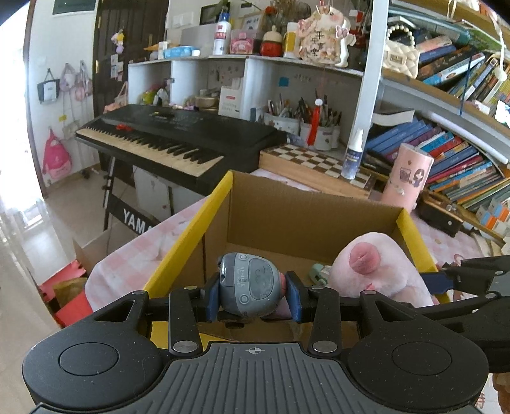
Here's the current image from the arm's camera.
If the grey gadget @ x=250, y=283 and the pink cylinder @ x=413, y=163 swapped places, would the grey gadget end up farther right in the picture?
yes
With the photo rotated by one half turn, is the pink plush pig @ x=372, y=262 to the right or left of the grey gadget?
left
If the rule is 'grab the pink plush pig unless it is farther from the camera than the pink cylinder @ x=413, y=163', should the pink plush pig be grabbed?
yes
